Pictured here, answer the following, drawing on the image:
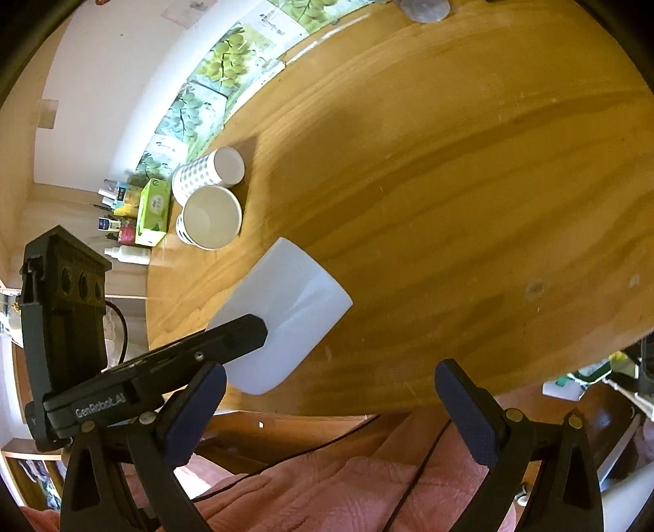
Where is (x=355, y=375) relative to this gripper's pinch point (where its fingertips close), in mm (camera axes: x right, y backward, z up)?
(17, -50, -28)

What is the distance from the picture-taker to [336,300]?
0.480 ft

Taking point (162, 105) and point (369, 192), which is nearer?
point (369, 192)

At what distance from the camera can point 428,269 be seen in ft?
0.504

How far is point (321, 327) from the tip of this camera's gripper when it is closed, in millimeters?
25

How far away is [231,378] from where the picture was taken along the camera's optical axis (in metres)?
0.134

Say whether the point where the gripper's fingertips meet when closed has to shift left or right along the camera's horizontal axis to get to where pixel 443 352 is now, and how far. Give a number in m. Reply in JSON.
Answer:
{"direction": "right", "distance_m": 0.070}

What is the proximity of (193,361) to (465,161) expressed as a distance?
20.1 cm

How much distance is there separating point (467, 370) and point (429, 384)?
2.7 centimetres

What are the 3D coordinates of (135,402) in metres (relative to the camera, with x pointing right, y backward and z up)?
(-0.077, -0.069, -0.045)

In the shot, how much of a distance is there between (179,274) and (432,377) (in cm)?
41.3

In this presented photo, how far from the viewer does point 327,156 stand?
0.208 meters

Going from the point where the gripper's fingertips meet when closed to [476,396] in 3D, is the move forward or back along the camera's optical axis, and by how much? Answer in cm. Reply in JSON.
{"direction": "back", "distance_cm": 5.3}

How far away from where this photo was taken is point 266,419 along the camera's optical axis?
1.349 metres

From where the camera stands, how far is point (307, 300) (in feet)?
0.460

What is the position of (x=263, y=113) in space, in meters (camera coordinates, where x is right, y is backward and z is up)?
(-0.096, -0.283, 0.247)

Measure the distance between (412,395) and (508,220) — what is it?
130mm

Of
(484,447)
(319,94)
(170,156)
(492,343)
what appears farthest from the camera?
(170,156)

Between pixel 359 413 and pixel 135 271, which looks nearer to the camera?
pixel 359 413

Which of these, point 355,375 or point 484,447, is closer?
point 484,447

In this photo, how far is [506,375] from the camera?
0.388 ft

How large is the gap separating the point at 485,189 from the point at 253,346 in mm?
170

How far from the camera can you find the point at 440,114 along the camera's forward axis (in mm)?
148

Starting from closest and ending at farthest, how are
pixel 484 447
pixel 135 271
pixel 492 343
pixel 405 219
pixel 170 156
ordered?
pixel 484 447 → pixel 492 343 → pixel 405 219 → pixel 170 156 → pixel 135 271

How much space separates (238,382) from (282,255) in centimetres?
8.0

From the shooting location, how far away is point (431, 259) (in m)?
0.153

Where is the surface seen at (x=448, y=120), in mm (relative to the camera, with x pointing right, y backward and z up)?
(89, -145, 127)
